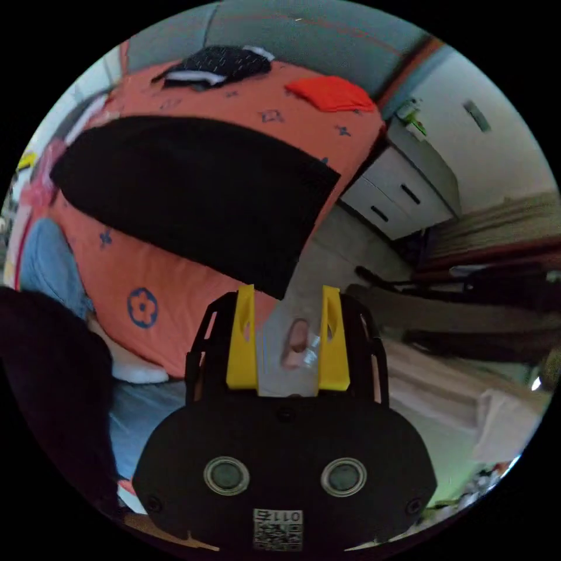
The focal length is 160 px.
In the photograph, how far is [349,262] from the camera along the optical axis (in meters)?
0.95

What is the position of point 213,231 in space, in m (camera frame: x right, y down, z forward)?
(-0.113, -0.089, 0.251)

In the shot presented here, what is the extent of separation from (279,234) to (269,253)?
0.04 m

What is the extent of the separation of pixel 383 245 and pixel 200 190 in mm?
1116

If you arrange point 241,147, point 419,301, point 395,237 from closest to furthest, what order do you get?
point 241,147 < point 419,301 < point 395,237

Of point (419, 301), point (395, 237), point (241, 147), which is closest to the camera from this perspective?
point (241, 147)

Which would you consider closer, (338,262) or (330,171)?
(330,171)

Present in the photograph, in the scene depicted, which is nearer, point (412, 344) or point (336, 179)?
point (336, 179)

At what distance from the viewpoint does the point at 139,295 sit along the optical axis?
9.22 inches

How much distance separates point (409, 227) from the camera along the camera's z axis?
709 millimetres

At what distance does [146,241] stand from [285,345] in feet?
2.78

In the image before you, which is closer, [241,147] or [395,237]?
[241,147]

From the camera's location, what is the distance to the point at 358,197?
0.75 m

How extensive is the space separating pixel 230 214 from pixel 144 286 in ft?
0.67

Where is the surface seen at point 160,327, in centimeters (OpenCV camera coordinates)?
(-21.6, 7.6, 24.2)

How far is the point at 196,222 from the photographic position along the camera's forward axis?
24.4 cm

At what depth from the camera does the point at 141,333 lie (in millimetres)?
237

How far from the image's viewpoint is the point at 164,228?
0.23 meters

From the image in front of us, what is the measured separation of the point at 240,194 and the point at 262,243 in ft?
0.32

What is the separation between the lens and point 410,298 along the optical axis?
1.348 feet

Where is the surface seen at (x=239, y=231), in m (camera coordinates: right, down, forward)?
(-0.070, -0.089, 0.259)

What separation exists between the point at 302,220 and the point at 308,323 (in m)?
0.74

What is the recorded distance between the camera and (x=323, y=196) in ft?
0.94
